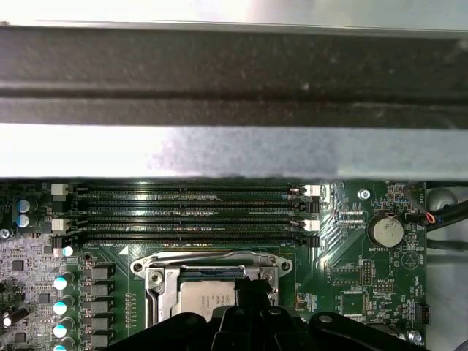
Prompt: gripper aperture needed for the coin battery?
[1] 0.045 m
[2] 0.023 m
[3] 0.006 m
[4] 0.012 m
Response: 2

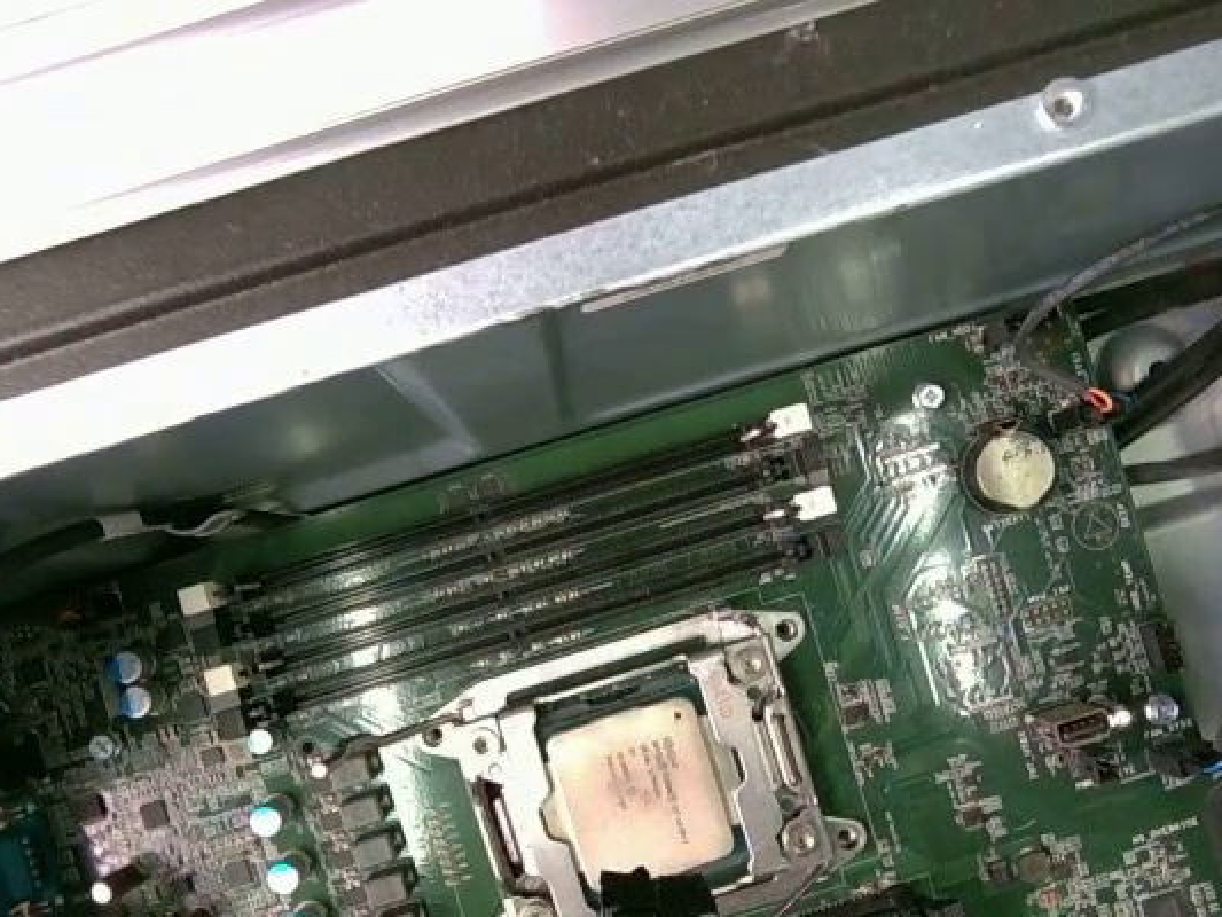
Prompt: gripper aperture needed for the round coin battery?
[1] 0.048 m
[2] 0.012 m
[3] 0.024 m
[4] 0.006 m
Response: 3

